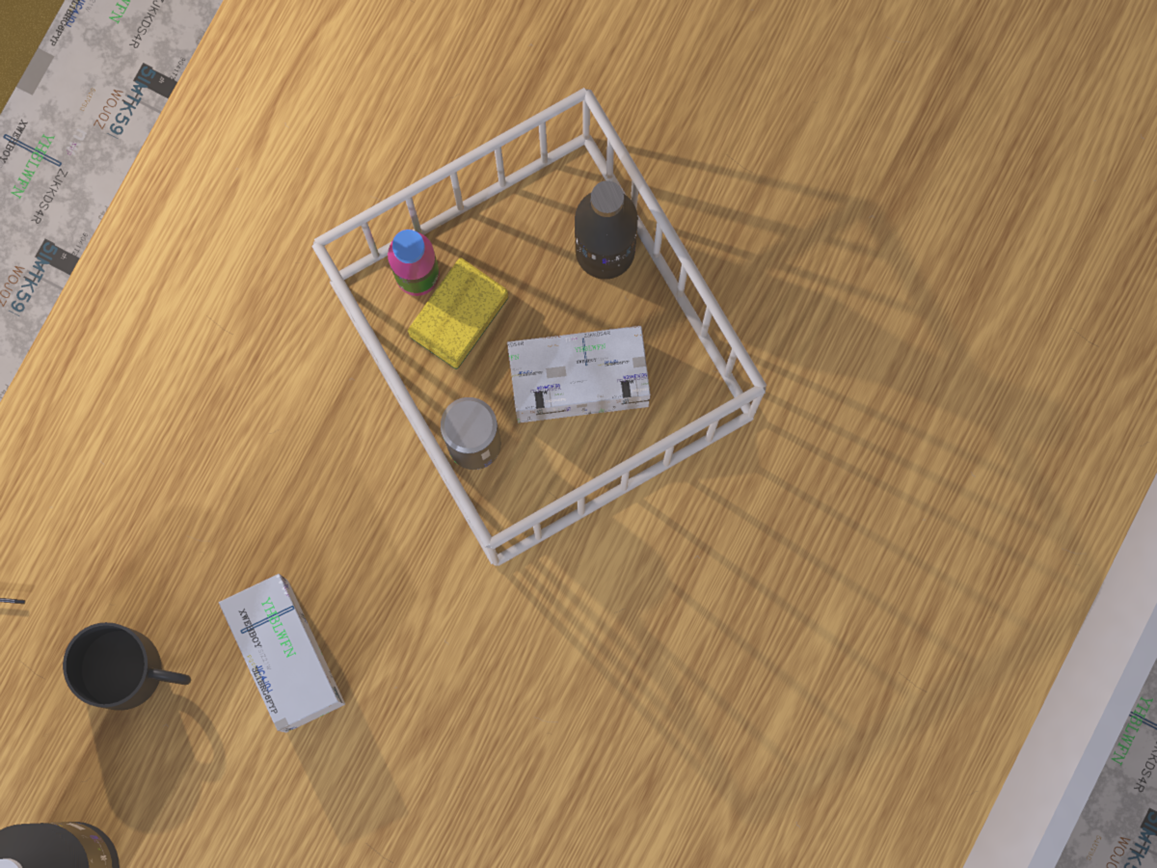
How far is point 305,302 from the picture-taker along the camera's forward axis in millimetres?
2592

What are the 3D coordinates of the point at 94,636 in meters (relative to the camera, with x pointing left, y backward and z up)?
(0.468, -2.520, -0.195)

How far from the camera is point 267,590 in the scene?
8.124 feet

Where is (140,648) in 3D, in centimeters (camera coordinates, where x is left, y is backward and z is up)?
(42.7, -254.1, -20.9)

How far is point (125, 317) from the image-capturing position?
259.1 cm

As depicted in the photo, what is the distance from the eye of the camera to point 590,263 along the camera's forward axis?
8.327ft

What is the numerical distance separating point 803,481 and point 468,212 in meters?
0.428

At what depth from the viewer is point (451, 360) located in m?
2.548

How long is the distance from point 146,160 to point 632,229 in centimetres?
51.7

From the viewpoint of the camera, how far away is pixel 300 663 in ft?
8.092

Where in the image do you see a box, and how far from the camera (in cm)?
(578,374), 250.2 cm

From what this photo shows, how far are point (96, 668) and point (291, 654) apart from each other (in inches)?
8.29

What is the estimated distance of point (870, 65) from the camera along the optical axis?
8.612 ft

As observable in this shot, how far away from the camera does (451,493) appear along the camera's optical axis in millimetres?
2556

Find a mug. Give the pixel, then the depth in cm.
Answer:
(115, 666), 253.8 cm

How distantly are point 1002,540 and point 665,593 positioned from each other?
0.335 m
